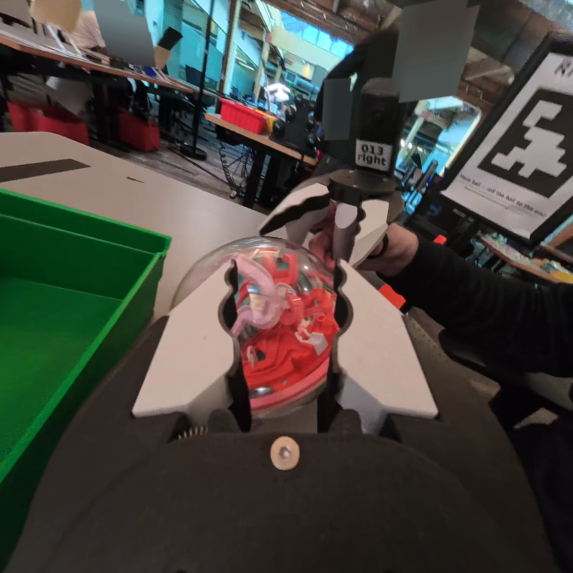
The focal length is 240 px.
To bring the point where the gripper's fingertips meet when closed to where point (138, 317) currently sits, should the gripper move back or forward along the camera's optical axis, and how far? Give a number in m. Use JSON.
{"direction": "forward", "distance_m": 0.089}

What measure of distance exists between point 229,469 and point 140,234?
0.889ft

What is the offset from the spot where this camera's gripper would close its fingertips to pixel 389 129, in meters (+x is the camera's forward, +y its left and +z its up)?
(0.082, -0.100, 0.137)

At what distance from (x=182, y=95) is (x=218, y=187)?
1978 mm

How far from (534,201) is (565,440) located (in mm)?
481

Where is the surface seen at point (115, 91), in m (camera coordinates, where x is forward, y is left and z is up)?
(2.516, 1.792, 2.038)

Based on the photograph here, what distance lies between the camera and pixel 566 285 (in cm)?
34.8

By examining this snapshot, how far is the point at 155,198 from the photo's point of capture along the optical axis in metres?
0.544

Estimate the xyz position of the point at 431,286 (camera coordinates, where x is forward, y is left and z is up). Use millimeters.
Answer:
(356, -215, 0)

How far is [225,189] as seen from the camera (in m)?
2.856

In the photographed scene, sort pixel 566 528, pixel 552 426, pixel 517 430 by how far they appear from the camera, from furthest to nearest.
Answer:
pixel 517 430 > pixel 552 426 > pixel 566 528

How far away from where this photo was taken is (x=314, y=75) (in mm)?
4845

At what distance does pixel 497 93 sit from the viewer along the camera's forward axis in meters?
4.922

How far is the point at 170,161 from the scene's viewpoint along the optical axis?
9.715ft

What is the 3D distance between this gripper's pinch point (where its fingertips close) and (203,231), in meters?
0.406

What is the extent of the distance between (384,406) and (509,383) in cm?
42.1

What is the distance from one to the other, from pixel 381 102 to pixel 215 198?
0.526 meters

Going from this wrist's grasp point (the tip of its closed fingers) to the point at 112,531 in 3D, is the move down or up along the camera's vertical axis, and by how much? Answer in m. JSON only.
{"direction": "down", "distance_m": 0.056}

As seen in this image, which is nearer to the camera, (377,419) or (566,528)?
(377,419)

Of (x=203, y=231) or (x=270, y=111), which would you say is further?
(x=270, y=111)

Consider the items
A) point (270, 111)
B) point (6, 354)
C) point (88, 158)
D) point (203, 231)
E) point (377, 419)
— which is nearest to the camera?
point (377, 419)

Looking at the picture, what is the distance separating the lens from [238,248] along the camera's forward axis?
0.191 meters

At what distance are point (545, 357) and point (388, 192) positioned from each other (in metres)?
0.338

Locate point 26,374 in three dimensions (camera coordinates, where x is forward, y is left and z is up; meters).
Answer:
(0.206, 0.224, -0.075)

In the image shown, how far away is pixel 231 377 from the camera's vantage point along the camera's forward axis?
0.230ft

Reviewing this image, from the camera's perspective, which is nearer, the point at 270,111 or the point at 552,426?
the point at 552,426

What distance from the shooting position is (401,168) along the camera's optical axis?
15.079 ft
